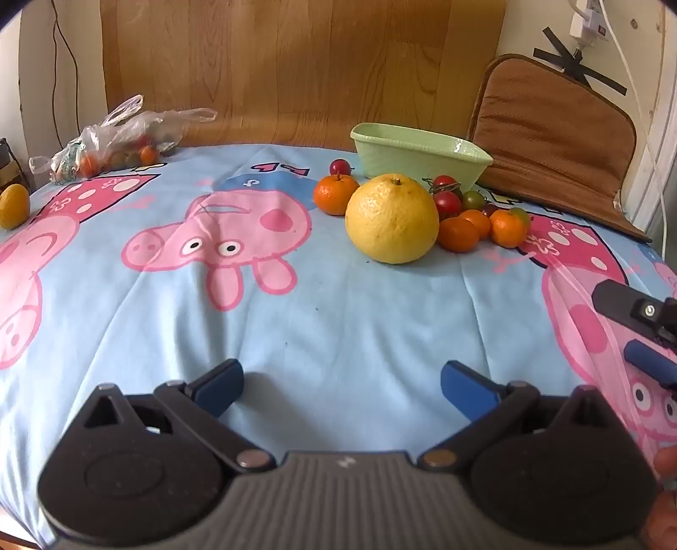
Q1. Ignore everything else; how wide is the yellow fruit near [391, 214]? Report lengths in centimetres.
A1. 6.4 cm

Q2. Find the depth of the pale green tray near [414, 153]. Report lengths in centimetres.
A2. 32.1 cm

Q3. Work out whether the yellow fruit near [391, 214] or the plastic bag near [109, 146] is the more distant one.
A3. The plastic bag

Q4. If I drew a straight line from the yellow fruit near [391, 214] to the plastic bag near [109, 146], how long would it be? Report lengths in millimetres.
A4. 469 mm

